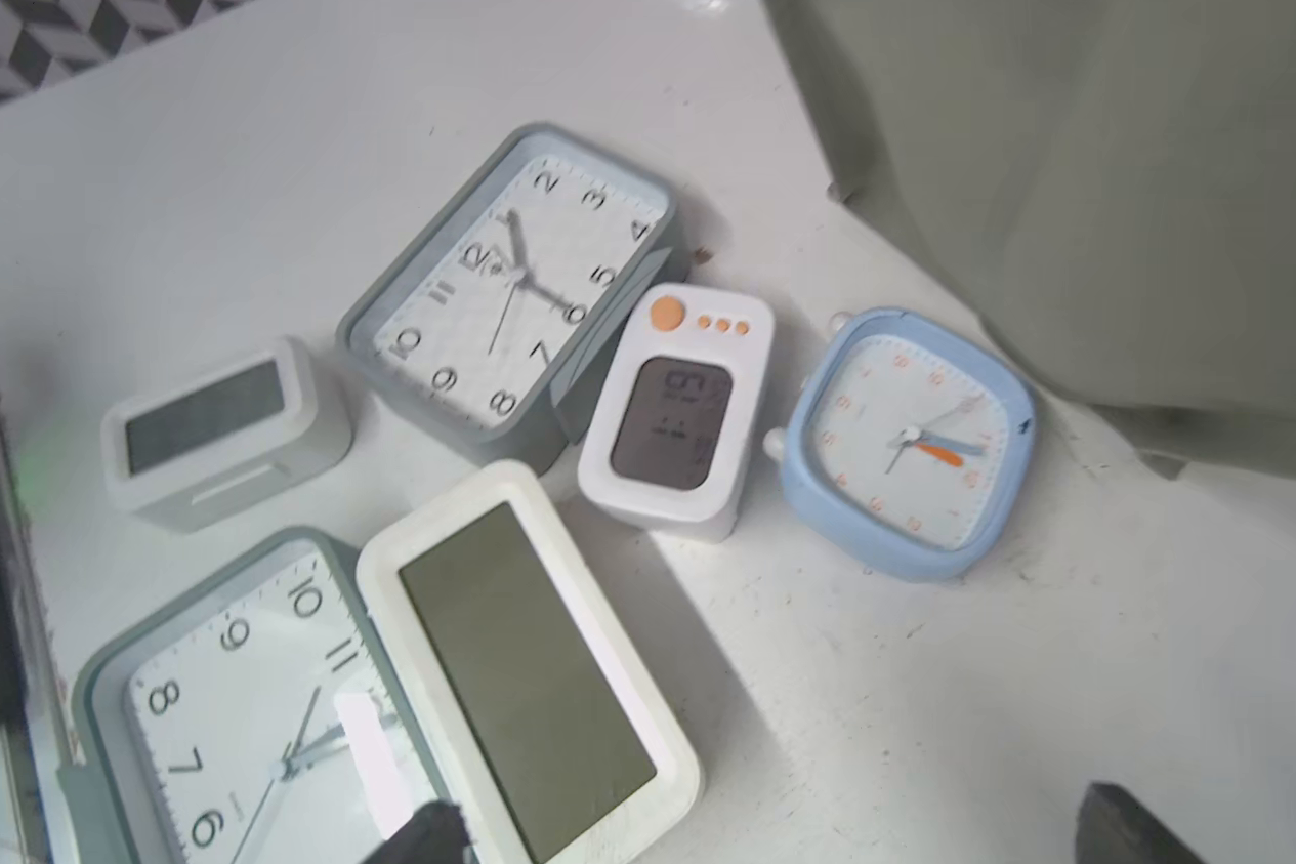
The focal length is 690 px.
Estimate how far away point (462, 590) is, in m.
0.245
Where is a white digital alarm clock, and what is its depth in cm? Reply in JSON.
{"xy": [208, 443], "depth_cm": 28.7}
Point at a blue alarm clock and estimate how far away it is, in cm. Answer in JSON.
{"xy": [905, 443], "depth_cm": 29.1}
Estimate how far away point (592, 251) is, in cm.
31.8
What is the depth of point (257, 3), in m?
0.463
